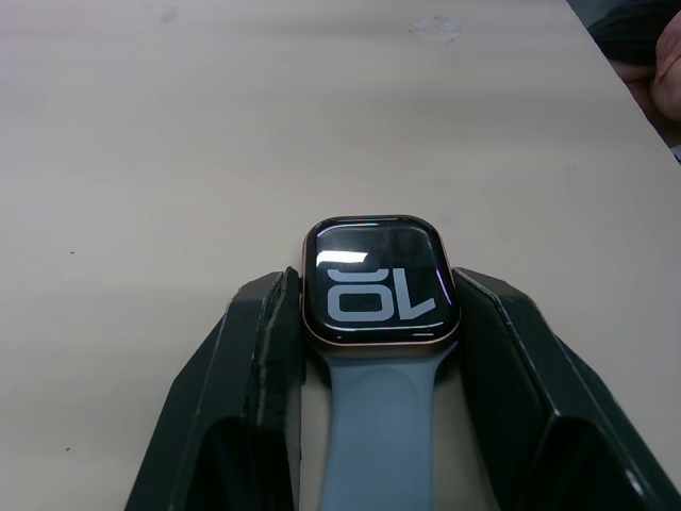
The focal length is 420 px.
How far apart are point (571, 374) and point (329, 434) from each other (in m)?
0.045

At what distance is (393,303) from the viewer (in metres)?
0.091

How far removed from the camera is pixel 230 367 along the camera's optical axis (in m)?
0.062

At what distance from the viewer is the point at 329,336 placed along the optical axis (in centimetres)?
8.8

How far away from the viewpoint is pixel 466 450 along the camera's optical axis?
86 mm

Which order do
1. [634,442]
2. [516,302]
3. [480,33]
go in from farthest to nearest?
[480,33], [516,302], [634,442]

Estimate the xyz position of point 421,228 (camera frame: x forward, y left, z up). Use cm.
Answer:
(10.7, -2.1, 0.7)

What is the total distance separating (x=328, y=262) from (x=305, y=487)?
0.048m

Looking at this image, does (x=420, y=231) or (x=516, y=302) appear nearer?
(x=516, y=302)

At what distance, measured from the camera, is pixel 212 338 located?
0.072m

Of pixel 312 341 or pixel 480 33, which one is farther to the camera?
pixel 480 33

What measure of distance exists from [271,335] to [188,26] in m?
0.246

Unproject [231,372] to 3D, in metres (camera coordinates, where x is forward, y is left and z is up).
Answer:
(0.062, 0.015, -0.017)

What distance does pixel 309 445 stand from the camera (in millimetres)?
86

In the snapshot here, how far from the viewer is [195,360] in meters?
0.067

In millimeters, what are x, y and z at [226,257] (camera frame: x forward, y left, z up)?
(131, 34, 0)

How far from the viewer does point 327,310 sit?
91mm

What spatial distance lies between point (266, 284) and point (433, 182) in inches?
3.22

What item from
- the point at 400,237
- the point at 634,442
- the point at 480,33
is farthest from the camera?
the point at 480,33

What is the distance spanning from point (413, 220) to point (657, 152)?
0.368 feet

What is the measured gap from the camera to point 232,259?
130 mm

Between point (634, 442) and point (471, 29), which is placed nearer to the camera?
point (634, 442)

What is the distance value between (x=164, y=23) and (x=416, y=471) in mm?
280
